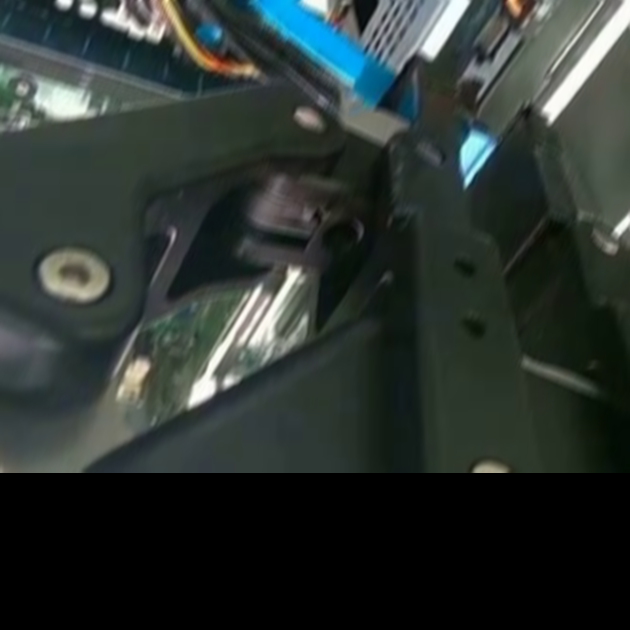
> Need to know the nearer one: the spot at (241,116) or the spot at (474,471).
The spot at (474,471)
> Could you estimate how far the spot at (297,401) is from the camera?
7.6 centimetres
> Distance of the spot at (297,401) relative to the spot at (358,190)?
4.9 centimetres
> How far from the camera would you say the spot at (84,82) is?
33.3 centimetres
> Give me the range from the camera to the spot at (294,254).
11.8 centimetres
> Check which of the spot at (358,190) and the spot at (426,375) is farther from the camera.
The spot at (358,190)
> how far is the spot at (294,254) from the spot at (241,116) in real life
2.4 centimetres
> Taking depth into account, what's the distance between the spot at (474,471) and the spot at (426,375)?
1.1 centimetres
